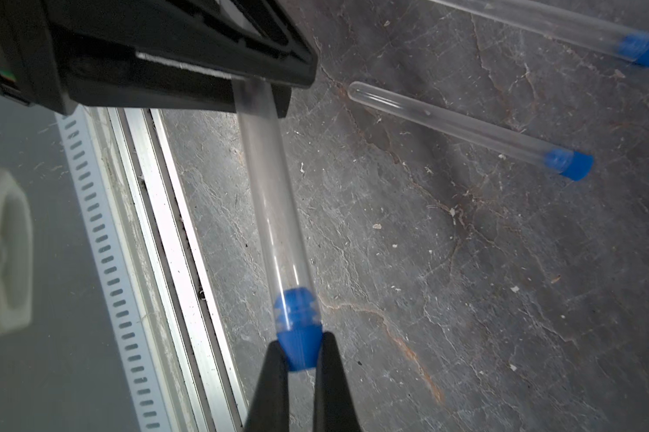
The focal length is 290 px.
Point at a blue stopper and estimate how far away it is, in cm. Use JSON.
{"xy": [298, 330], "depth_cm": 8.5}
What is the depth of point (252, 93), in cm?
11.4
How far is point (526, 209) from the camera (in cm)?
20.4
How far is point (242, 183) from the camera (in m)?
0.26
